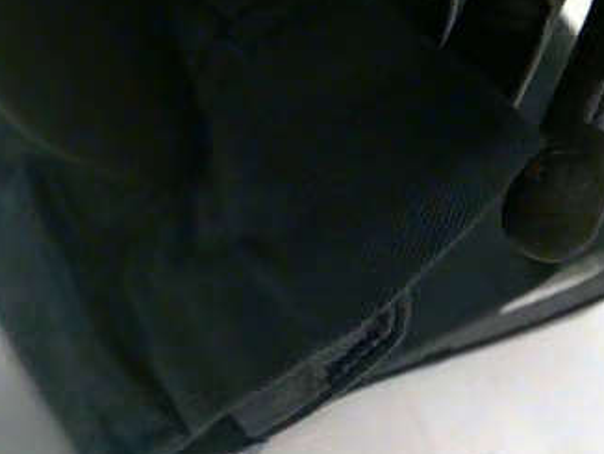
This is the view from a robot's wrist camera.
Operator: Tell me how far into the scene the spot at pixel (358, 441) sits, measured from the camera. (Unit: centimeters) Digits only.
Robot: 23.6
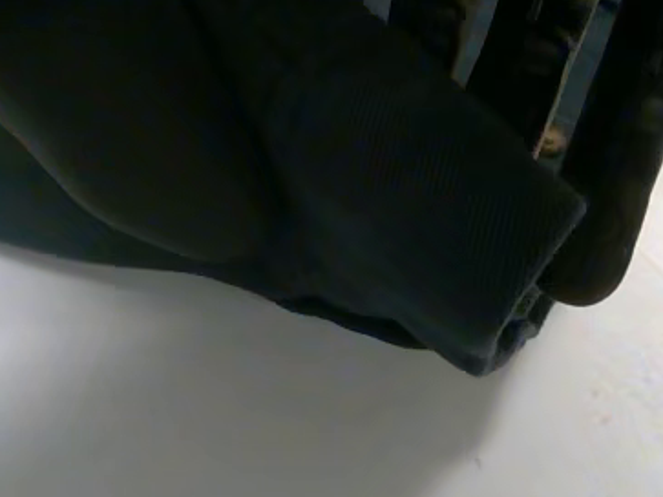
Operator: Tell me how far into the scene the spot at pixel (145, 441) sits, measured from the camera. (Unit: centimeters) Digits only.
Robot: 12.1
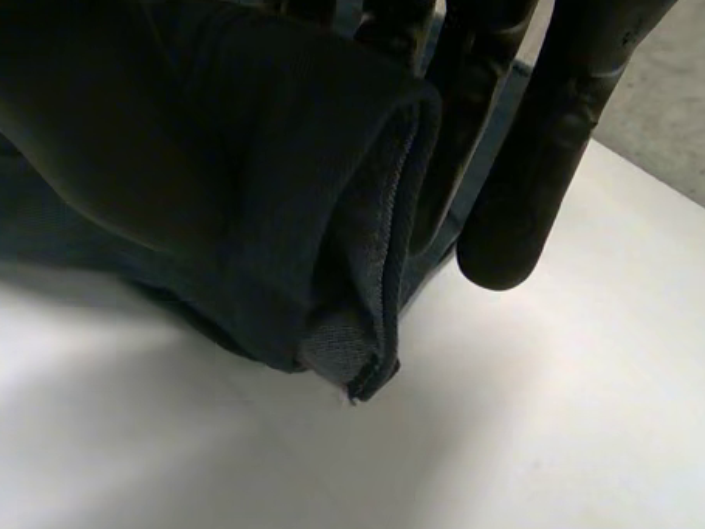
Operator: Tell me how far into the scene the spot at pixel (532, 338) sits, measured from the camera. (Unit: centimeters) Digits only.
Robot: 23.4
